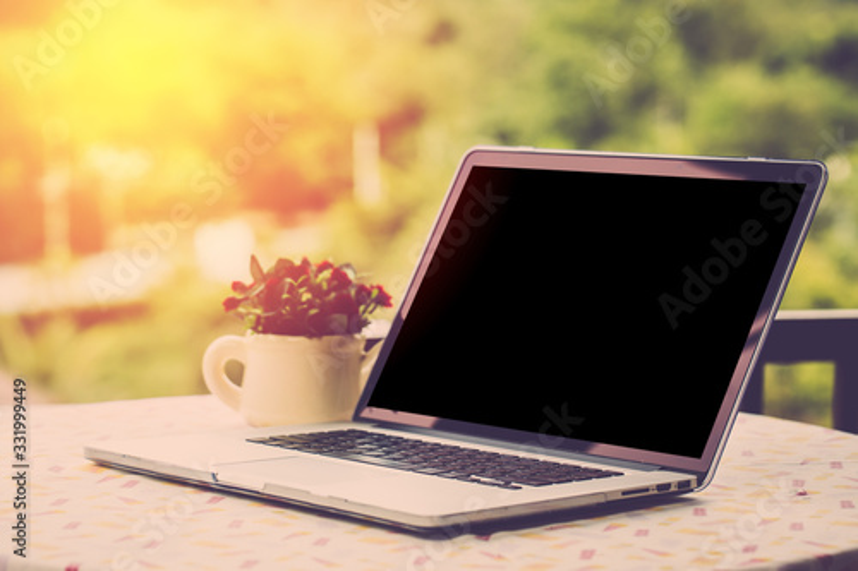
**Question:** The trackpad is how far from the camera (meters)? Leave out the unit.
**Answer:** 1.46

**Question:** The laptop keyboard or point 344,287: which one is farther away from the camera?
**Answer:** point 344,287

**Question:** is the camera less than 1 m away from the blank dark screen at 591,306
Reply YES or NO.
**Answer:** NO.

